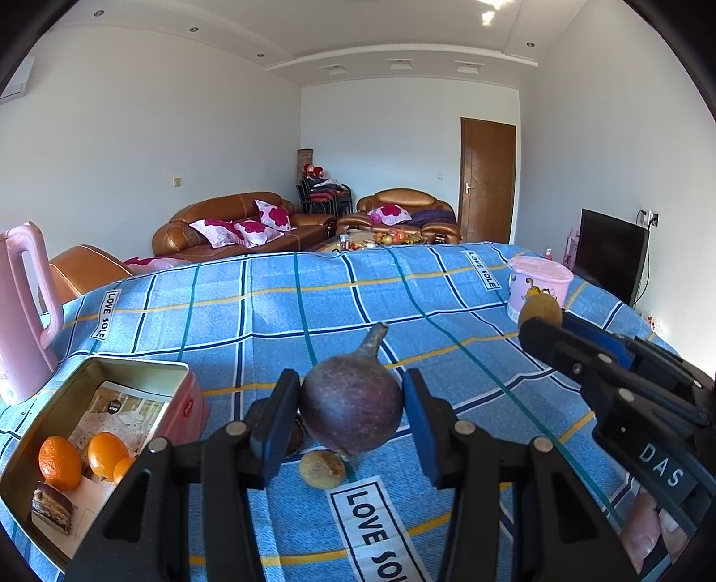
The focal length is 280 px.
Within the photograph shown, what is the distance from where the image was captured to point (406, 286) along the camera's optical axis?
0.397 metres

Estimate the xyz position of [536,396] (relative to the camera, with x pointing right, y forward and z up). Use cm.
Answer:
(17.0, 19.8, -8.2)

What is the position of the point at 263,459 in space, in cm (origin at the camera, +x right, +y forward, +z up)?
(-2.6, 6.8, -4.5)

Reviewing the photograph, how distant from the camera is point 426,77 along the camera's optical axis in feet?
9.782

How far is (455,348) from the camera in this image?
28.1 cm

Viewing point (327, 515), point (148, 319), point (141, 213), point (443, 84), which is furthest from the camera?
point (443, 84)

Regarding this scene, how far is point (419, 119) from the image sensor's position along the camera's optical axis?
335.6 centimetres

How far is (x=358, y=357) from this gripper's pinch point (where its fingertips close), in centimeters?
2.0

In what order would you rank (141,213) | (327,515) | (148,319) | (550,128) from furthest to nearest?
(550,128) > (141,213) > (148,319) > (327,515)

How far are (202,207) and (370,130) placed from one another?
2.836 m

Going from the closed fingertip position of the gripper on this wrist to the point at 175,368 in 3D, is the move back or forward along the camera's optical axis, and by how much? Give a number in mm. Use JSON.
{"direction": "forward", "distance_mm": 57}

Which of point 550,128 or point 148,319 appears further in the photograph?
point 550,128

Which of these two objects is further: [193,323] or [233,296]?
[233,296]

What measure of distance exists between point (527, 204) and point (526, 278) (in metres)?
3.945

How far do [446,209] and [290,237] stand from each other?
6.910 feet

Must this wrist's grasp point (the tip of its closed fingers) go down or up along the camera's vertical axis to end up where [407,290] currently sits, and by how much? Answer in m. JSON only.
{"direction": "up", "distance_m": 0.057}

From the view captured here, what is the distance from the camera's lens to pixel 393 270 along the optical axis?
41.2cm

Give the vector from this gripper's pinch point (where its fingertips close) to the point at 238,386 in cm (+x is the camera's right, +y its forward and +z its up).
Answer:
(-10.4, 10.2, -3.9)

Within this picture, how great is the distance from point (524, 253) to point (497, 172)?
3.984 meters

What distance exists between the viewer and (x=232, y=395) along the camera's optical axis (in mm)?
222

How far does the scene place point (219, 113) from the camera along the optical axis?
7.476 ft

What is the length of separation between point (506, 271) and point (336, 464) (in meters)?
0.444

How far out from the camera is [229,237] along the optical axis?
2049 mm

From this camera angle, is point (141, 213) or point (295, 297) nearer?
point (295, 297)

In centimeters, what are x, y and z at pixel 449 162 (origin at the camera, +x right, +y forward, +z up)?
(149.7, 351.8, 216.0)

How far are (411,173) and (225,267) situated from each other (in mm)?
4035

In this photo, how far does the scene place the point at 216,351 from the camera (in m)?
0.277
